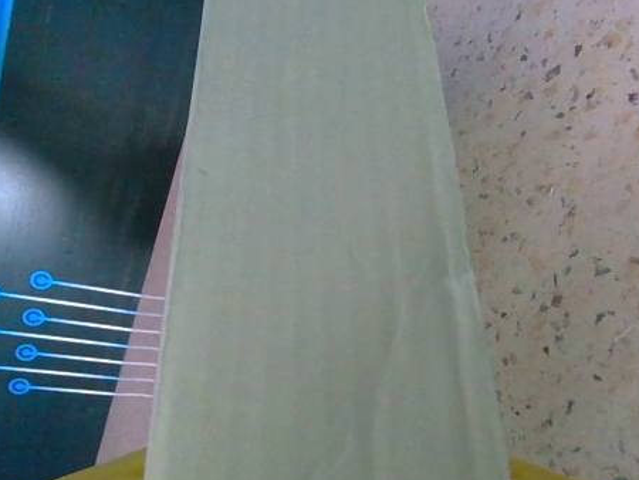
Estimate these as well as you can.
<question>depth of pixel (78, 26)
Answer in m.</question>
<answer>0.418</answer>
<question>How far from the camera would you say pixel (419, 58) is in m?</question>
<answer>0.077</answer>
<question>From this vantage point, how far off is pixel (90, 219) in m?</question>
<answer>0.473</answer>
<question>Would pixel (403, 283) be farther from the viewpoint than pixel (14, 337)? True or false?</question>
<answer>false</answer>
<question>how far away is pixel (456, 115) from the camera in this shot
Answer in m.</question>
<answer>0.173</answer>
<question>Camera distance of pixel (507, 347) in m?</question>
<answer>0.139</answer>
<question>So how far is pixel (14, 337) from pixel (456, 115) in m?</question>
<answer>0.458</answer>
